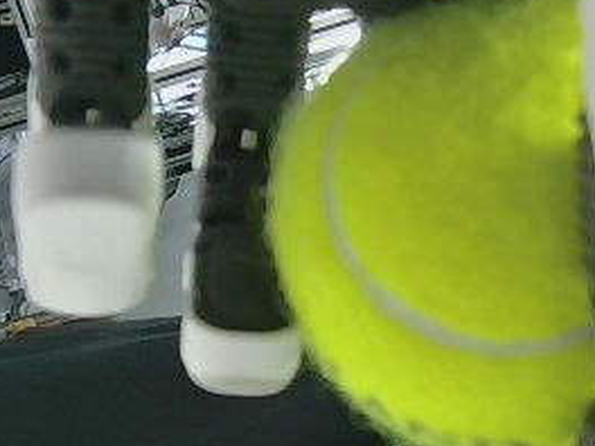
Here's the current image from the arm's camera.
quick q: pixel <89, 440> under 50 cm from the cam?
no
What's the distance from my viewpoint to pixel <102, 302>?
15.8 cm
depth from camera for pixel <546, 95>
10.4 cm
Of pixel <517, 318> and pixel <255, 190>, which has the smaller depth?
pixel <517, 318>
